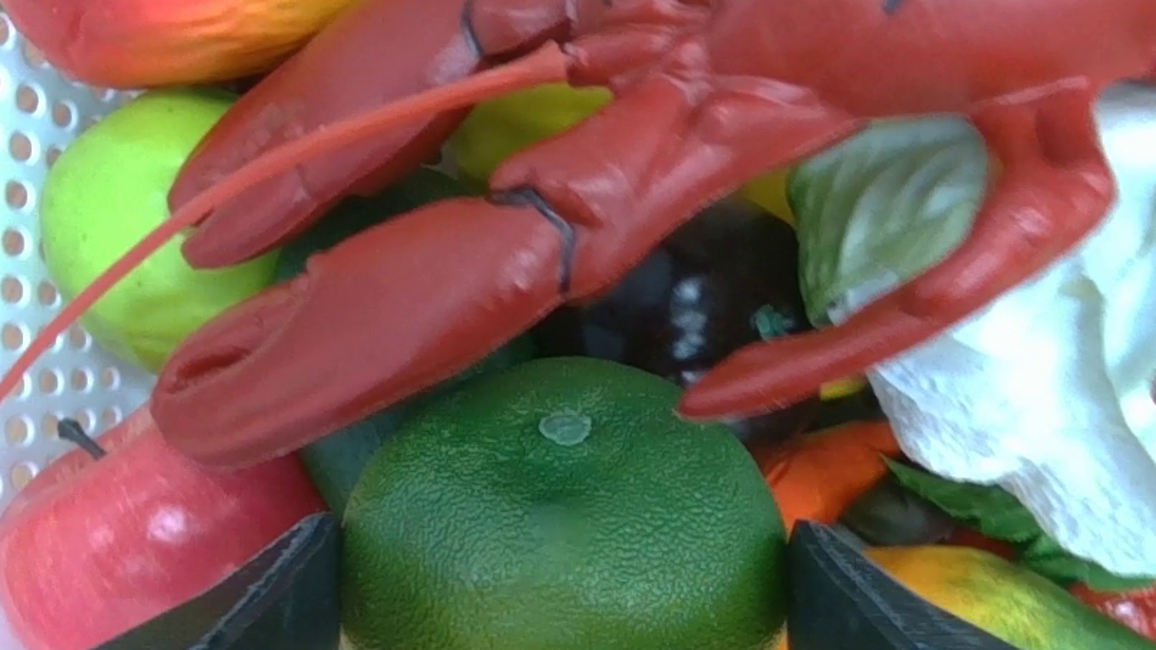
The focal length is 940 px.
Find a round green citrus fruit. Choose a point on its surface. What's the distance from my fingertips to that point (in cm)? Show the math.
Where the fingertips would meet: at (571, 552), depth ≈ 14.9 cm
Round green citrus fruit: at (566, 548), depth ≈ 12.3 cm
Ahead = object depth − fingertip depth = 12.3 − 14.9 = -2.6 cm
Right of the fingertips ≈ -0.1 cm
Down from the fingertips ≈ -0.4 cm
Straight-line distance = √(ahead² + right² + down²) = √((-2.6)² + (-0.1)² + (-0.4)²) = 2.6 cm
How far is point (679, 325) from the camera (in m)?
0.187
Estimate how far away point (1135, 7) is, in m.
0.127
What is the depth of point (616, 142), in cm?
13.2
